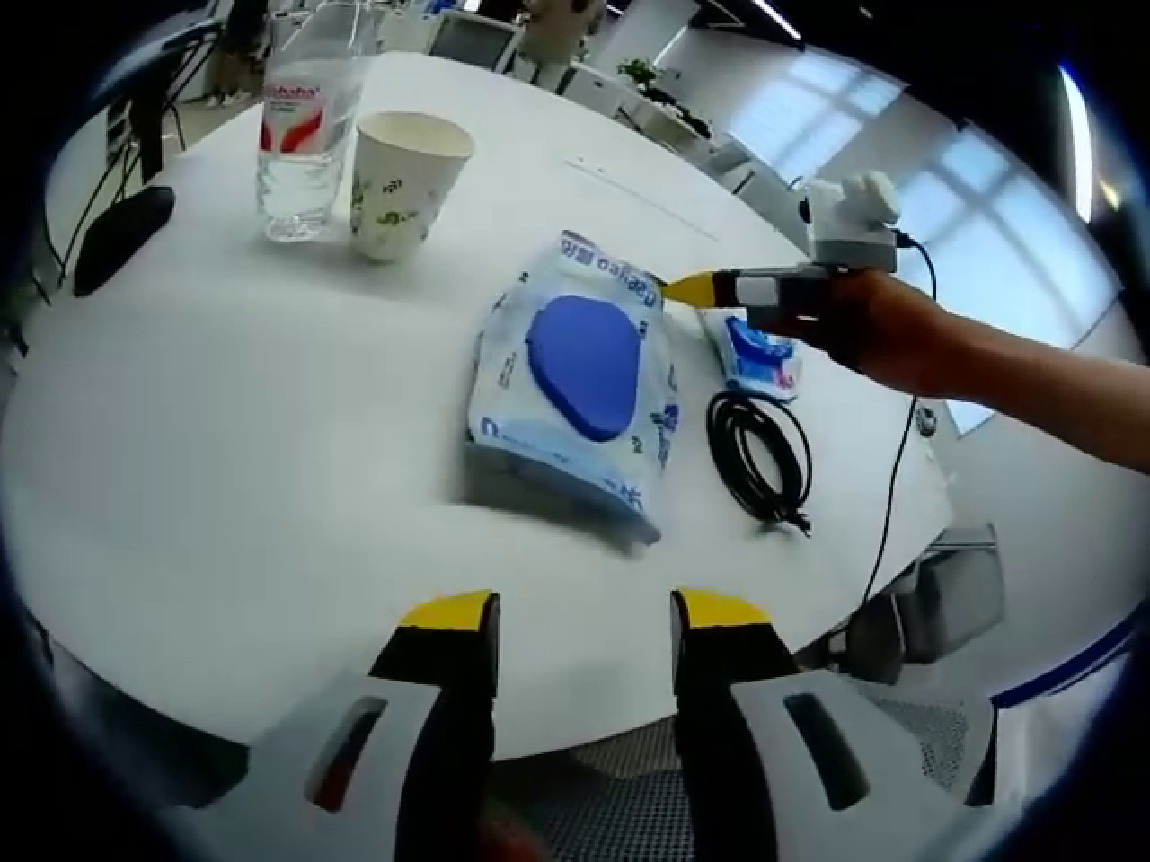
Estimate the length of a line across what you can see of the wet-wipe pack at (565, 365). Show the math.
Real size: about 12.9 cm
Endpoints: (487, 323), (676, 424)
Size in pixels = sqrt((676 - 487)^2 + (424 - 323)^2) = 214 px
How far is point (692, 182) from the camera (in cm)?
74.9
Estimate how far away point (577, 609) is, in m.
0.154
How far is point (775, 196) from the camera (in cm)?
142.4
